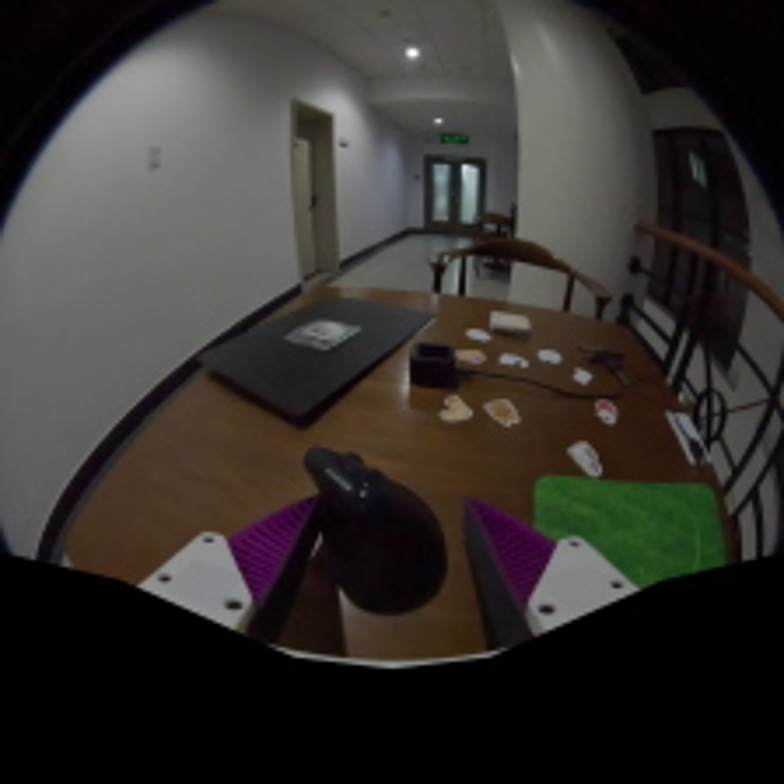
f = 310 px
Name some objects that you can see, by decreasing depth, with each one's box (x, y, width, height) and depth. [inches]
glass double door: [424, 158, 62, 76], 214.5 in
wooden chair: [430, 238, 182, 80], 43.6 in
white box: [490, 312, 42, 24], 17.9 in
black laptop: [200, 298, 234, 126], 14.3 in
black box with cable: [410, 343, 48, 45], 13.2 in
small sticker: [438, 396, 34, 28], 12.3 in
small sticker: [483, 399, 39, 28], 12.2 in
small sticker: [595, 399, 25, 28], 12.0 in

